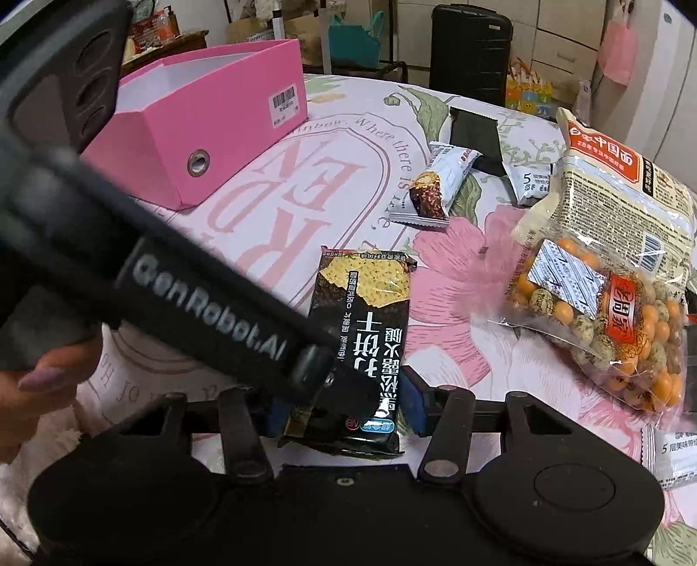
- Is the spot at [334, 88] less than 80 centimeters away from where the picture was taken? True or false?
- True
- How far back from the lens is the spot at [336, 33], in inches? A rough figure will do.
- Its depth is about 42 inches.
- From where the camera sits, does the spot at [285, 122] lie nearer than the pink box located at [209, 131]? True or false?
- False
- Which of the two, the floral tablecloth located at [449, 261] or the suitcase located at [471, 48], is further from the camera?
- The suitcase lies farther out.
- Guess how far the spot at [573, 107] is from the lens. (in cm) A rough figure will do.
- Close to 113 centimeters.
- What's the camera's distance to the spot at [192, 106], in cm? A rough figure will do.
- About 21 centimeters from the camera.
